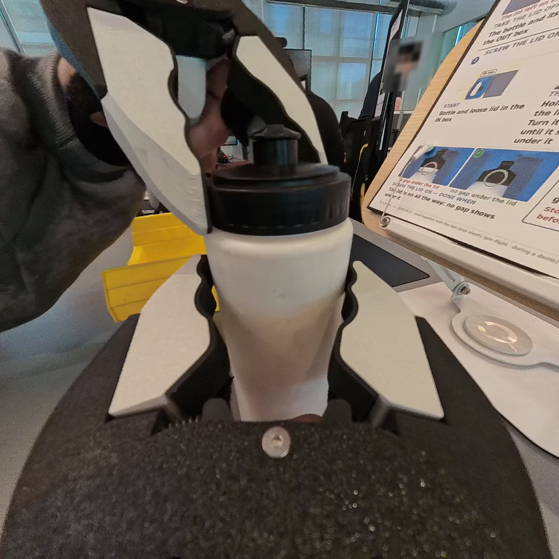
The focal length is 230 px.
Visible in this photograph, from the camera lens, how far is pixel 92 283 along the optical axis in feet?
1.427

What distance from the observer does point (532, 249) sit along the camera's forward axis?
163 millimetres

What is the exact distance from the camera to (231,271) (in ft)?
0.315

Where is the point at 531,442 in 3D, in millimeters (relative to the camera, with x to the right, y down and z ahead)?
(202, 131, 188)

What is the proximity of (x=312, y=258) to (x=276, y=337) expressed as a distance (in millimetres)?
42

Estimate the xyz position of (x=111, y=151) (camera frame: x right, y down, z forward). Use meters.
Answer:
(-0.111, -0.084, 0.155)

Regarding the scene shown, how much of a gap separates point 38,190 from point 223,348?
0.208m

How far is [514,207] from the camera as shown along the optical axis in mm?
178

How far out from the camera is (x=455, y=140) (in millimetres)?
229

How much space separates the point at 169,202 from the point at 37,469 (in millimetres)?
81

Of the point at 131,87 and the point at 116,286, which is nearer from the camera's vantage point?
the point at 131,87

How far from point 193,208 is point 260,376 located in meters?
0.087

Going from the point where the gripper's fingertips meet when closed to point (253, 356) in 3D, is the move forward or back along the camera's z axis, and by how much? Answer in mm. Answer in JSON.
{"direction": "back", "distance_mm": 26}

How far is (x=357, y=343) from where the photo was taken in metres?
0.076

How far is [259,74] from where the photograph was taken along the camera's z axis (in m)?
0.120

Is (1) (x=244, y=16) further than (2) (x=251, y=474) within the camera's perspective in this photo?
Yes

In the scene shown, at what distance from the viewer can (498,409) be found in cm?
20.7

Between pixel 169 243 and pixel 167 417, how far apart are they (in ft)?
1.476

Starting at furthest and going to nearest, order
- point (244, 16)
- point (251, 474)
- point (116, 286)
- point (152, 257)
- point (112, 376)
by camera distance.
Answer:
point (152, 257) > point (116, 286) > point (244, 16) > point (112, 376) > point (251, 474)

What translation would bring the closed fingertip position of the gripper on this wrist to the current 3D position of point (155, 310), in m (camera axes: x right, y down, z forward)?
(-0.046, 0.022, -0.055)

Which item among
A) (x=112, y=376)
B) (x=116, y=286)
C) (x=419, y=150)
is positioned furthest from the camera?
(x=116, y=286)

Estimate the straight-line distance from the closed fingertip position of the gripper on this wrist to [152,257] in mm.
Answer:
397

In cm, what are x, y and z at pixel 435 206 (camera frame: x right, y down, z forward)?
(15.1, -7.0, 22.7)

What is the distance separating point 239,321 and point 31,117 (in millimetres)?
195

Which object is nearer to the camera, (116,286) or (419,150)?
(419,150)

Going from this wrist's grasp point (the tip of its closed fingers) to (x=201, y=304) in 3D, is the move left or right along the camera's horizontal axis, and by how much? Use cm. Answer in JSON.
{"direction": "left", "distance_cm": 3.0}

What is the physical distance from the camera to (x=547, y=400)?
21.2cm
